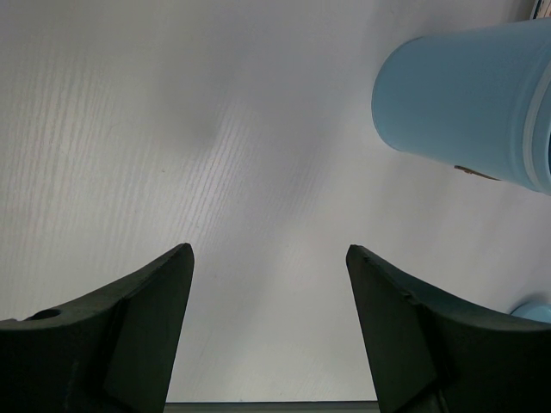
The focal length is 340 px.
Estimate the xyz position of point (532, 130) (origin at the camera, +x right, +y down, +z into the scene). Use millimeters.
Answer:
(140, -43, 181)

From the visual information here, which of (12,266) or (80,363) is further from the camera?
(12,266)

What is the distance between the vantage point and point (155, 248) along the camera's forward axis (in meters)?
0.282

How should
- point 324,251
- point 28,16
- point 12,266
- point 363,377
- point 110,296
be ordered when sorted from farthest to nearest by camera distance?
point 363,377 > point 324,251 > point 12,266 > point 28,16 > point 110,296

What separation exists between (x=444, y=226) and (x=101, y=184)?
362 millimetres

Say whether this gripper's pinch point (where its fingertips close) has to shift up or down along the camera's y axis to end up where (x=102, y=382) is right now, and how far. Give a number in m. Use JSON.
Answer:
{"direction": "down", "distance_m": 0.018}

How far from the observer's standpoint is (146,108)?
24.3cm

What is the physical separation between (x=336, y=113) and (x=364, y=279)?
8.01 inches

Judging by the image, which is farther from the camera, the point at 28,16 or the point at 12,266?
the point at 12,266

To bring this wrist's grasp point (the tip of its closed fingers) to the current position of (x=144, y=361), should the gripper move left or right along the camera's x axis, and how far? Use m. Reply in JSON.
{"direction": "left", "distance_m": 0.036}

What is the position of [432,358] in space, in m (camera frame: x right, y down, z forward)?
(0.034, 0.033, 0.073)

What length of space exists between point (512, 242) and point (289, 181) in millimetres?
348

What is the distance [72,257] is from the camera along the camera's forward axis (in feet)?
0.858

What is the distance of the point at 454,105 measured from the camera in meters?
0.224

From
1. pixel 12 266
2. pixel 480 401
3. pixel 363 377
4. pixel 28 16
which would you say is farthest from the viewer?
pixel 363 377

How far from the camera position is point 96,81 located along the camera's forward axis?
0.745 feet

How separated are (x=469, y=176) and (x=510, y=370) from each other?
1.244 feet

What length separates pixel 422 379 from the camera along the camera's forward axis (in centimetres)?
7.8

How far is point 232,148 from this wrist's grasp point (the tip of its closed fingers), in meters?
0.148

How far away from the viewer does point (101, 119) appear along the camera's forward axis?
236mm

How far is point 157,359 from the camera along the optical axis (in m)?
0.105

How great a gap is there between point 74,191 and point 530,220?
53.4 cm

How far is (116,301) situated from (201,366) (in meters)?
0.296

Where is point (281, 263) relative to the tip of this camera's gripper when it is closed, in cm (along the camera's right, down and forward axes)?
(0.6, 3.4, 18.2)

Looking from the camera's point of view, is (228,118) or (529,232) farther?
(529,232)

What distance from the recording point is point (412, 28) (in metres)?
0.293

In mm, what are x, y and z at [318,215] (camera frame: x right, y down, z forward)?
(40, 6, 327)
